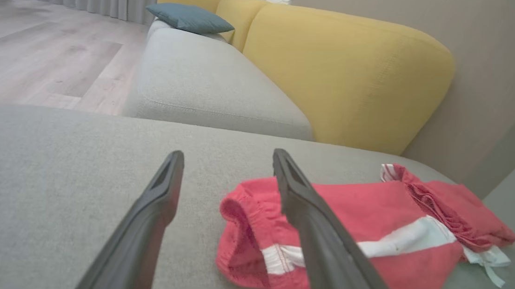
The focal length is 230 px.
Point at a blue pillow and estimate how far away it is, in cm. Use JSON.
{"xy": [188, 18], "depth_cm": 150.3}
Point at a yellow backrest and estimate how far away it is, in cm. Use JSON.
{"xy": [359, 68], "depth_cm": 64.0}
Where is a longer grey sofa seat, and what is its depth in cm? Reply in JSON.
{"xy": [41, 172], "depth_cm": 24.2}
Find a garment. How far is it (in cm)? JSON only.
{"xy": [397, 228], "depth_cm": 23.6}
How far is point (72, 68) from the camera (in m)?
1.353
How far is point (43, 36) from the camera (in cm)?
171.0
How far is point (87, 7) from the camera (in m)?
2.998
